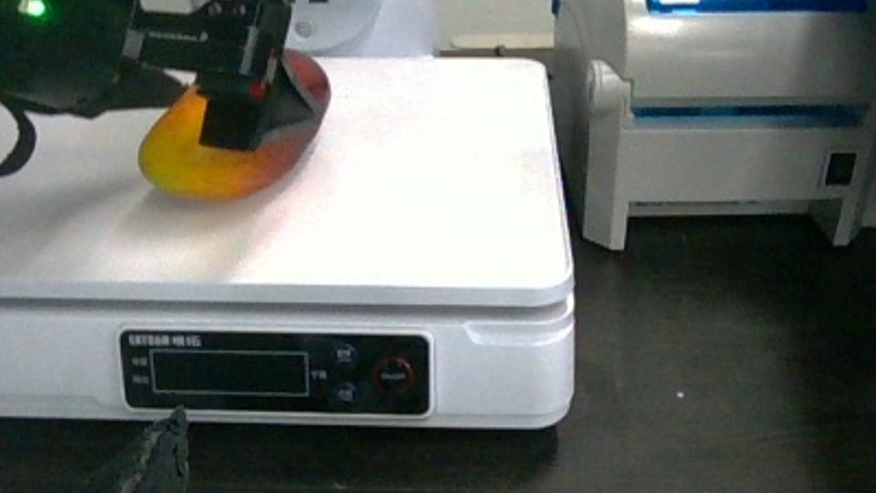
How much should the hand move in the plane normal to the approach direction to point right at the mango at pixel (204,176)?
It's 125 mm left and 102 mm down.

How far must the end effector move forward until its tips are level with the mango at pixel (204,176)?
Estimated 280 mm.

